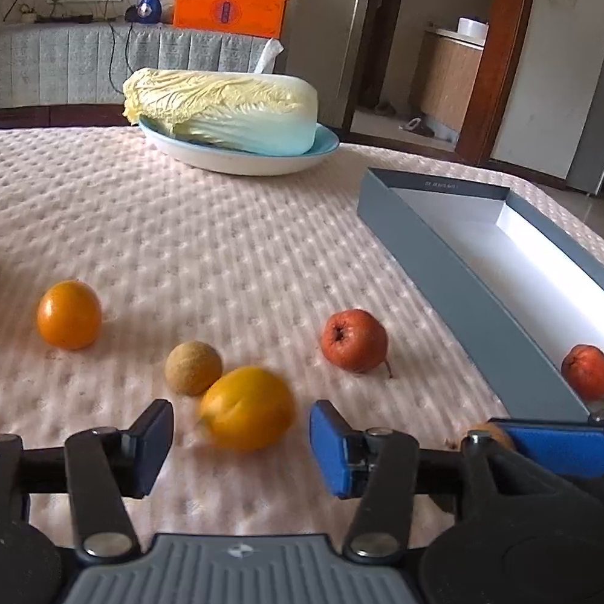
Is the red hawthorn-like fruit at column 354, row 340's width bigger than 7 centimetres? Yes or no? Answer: No.
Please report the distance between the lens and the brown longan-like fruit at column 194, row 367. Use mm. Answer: 187 millimetres.
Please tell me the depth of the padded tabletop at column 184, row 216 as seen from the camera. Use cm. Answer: 32.7 centimetres.
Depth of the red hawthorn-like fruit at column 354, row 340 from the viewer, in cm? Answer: 20.5 centimetres.
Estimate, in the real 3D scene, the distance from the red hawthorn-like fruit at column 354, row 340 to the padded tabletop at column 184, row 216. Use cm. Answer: 17.5 centimetres.
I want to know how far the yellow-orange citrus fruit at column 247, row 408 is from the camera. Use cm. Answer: 14.7 centimetres.
